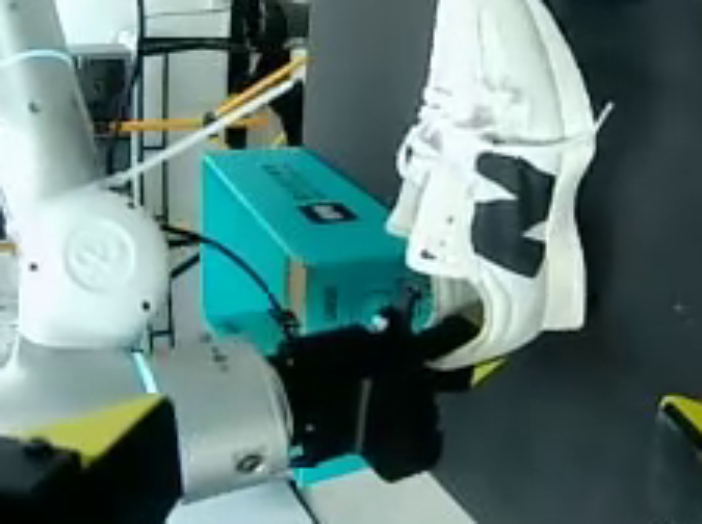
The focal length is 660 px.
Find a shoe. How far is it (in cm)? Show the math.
Location: (500, 145)
Opposite edges: (401, 161), (585, 173)
Size in pixels = √((585 − 401)² + (173 − 161)²) = 184 px
Physical size ≈ 12.2 cm
Depth = focal length × physical size ÷ size in pixels = 660 × 12.2 ÷ 184 = 43.8 cm
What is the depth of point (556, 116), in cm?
40.0
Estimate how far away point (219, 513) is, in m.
3.053
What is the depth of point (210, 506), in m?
3.091
